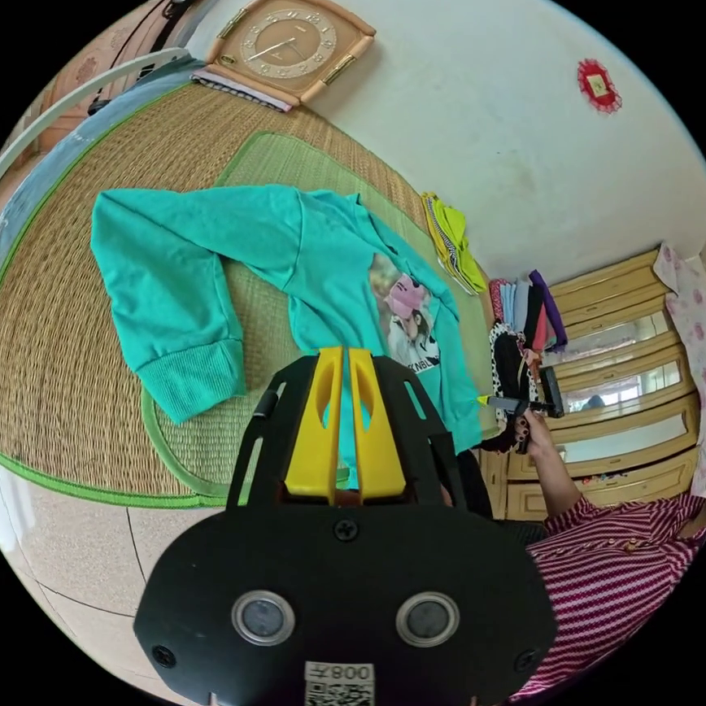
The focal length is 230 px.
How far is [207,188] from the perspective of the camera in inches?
9.43

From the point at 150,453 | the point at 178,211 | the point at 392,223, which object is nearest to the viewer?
the point at 150,453

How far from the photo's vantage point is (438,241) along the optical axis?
27.91 inches

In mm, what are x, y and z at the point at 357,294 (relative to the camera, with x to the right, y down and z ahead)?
(8, -96, 372)

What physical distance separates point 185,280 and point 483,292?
1279mm

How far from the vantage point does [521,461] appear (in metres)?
1.25

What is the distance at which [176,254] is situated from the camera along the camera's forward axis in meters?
0.19

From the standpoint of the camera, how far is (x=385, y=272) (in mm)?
434

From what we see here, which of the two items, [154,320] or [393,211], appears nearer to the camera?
[154,320]

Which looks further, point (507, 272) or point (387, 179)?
point (507, 272)

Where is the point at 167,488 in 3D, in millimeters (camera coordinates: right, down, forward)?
(-172, 125, 147)

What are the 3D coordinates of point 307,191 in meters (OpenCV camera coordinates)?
(-0.085, -0.311, 0.373)

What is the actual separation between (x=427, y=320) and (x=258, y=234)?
1.351ft

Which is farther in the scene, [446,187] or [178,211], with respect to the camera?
[446,187]

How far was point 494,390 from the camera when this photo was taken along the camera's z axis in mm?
819

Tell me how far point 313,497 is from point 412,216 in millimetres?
822

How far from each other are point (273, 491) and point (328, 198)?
46.1 centimetres

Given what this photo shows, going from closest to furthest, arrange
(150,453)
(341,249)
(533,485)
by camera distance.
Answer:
1. (150,453)
2. (341,249)
3. (533,485)

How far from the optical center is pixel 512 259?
44.12 inches

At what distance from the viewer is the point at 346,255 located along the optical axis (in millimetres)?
370

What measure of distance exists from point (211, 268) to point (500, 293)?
1.39 metres

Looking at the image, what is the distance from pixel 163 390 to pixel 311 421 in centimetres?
17.1

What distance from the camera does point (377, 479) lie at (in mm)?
63
